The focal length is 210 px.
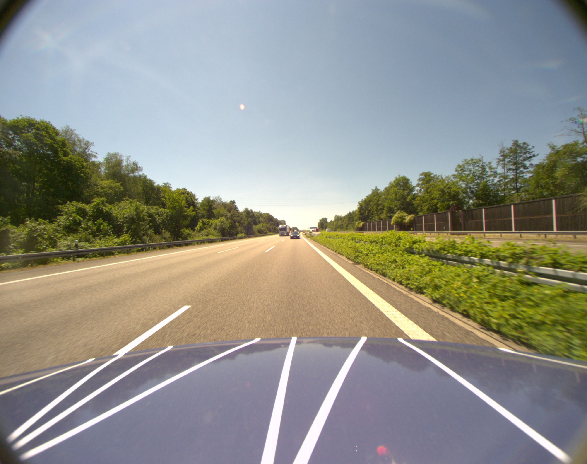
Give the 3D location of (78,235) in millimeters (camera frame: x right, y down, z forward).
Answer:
(-18567, 118, 17657)

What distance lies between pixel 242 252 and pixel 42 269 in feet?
35.5

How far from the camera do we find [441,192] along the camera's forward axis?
109 feet

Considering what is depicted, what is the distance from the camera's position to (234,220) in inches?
2066

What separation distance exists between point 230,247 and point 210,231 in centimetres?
2191

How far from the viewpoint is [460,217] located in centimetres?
3141

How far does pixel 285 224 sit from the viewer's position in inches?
2906

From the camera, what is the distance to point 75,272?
963 cm

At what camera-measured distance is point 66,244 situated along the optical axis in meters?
15.0

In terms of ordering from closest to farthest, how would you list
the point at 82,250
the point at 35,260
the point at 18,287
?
the point at 18,287 → the point at 35,260 → the point at 82,250

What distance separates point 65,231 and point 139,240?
580cm

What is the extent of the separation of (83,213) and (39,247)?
709 cm

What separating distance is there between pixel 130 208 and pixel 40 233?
8.99 m

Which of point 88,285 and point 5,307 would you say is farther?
point 88,285

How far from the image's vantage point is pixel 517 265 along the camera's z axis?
404 cm

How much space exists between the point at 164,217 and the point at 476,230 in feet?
141

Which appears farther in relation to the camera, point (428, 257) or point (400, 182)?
point (400, 182)

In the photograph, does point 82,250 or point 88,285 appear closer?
point 88,285

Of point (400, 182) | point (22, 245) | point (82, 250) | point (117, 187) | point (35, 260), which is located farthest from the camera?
point (400, 182)

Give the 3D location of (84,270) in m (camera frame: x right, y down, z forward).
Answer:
(-10.24, 1.77, 10.03)

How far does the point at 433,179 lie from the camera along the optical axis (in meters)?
46.3

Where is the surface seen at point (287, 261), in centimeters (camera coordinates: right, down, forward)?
(-42, 149, 1132)

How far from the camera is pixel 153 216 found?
2586 centimetres
